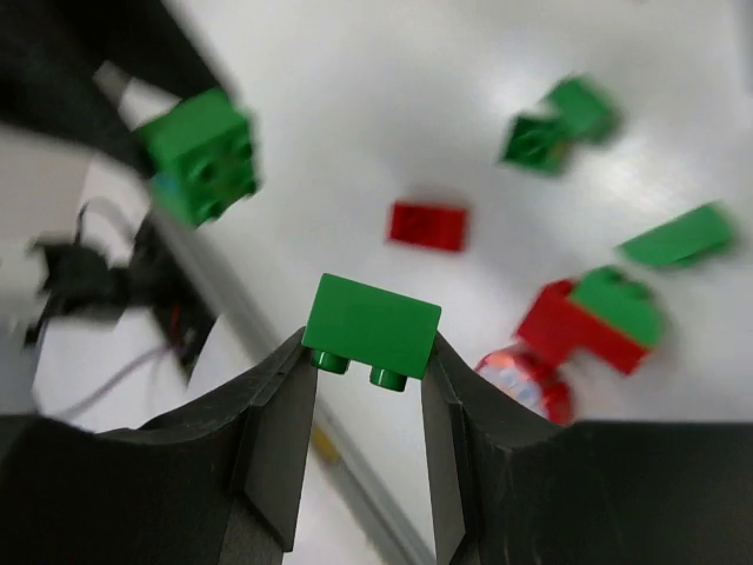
If the photo is trimmed a little at a time from the top, which of the red lego near [435, 226] or the green brick near [367, 324] gets cut off first?
the red lego
Cropping away the lower part of the picture bit by bit, which of the red lego near [435, 226] or the green brick near [367, 324] is the last to remain?
the red lego
